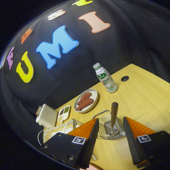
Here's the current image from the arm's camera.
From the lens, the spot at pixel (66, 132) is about 0.391 m away.
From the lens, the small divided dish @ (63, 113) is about 0.583 m away.
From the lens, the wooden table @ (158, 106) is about 0.170 m away.
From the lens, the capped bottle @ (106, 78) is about 0.360 m away.
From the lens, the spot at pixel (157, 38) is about 0.268 m away.
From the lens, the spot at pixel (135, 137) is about 0.057 m away.
